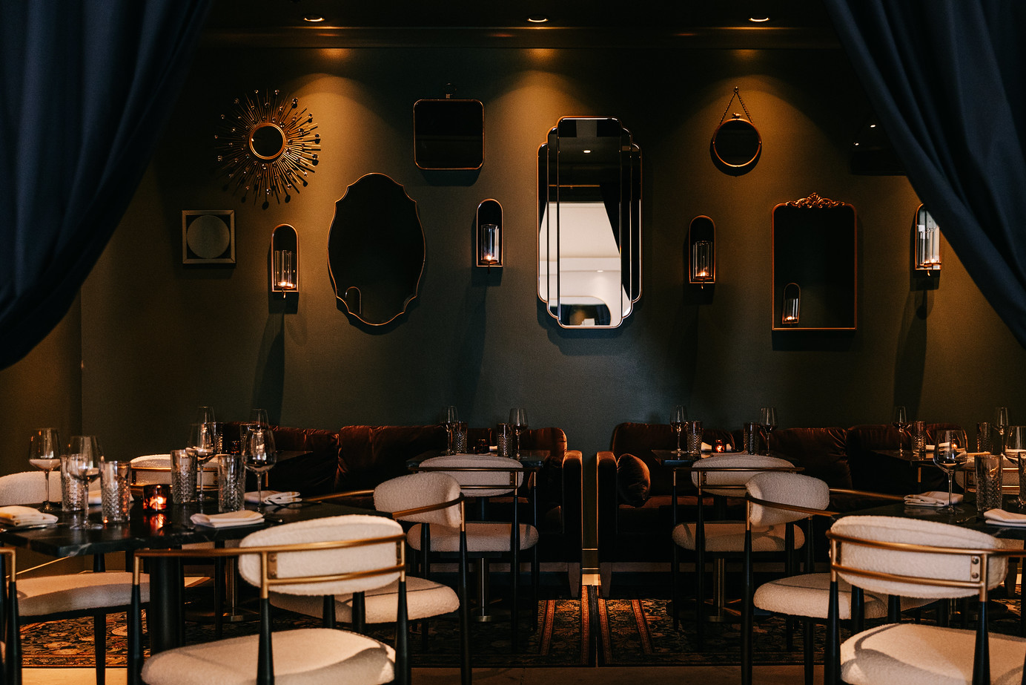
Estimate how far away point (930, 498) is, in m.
3.020
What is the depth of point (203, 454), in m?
3.285
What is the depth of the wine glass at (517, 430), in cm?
550.8
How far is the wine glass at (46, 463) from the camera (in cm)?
286.7
